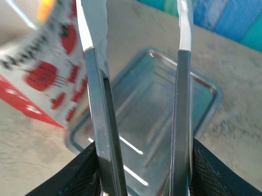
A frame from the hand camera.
From the hand's current position, the tray near (x=209, y=89) is to the right.
The forward offset of the tray near (x=209, y=89) from the gripper's fingertips along the approach axis is 35.1 cm.
